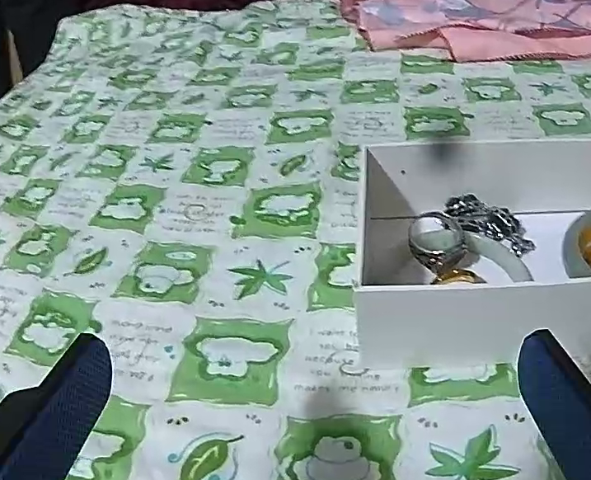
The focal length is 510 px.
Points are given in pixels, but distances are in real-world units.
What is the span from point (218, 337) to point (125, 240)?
0.094 m

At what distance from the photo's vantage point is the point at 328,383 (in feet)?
0.621

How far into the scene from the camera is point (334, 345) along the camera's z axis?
0.202m

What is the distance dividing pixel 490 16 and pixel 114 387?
446mm

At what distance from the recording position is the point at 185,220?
27.8 cm

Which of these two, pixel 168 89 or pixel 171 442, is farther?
pixel 168 89

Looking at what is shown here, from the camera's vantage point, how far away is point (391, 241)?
0.789 ft

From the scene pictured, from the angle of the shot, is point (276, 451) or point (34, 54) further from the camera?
point (34, 54)

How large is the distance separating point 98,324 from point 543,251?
21.4 cm

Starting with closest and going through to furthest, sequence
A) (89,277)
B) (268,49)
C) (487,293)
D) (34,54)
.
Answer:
(487,293) → (89,277) → (268,49) → (34,54)

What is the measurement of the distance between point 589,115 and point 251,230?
0.818 ft

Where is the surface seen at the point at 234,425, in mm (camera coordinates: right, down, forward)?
(-23, 69, 179)

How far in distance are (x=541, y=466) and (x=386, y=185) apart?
14.8 cm

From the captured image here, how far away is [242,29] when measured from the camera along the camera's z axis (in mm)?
509

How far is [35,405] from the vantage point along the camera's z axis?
0.080 meters

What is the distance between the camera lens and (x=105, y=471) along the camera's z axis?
6.59 inches

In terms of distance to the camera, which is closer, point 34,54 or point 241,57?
point 241,57

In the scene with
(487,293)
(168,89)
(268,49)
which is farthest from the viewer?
(268,49)

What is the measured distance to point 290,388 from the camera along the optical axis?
0.189 m

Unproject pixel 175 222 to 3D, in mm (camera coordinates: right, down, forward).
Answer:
(-66, -9, 277)

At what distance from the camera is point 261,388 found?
0.625 feet

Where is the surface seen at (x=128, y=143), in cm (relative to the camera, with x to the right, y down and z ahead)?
(-12.5, -7.0, 35.9)
